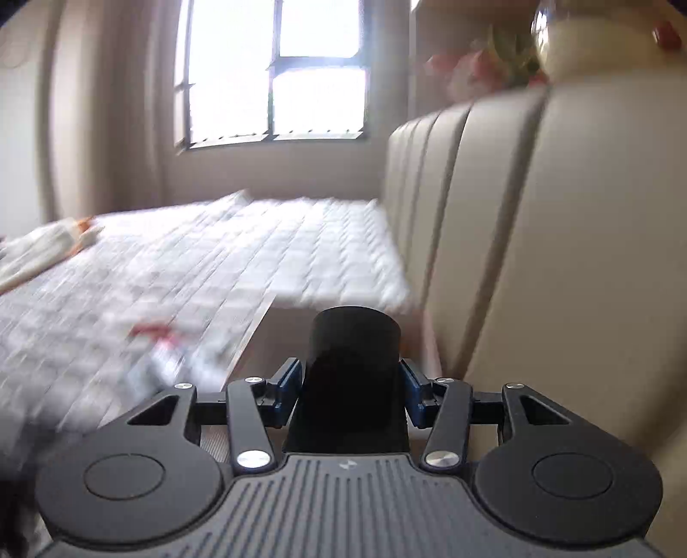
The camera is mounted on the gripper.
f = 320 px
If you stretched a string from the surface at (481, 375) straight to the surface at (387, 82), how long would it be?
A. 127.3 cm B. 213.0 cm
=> B.
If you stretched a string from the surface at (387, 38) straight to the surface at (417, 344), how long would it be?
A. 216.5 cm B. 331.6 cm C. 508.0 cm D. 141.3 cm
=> A.
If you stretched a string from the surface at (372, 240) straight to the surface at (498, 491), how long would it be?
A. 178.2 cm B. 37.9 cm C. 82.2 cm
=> C.
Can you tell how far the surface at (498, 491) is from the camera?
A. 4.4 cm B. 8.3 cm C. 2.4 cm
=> A.
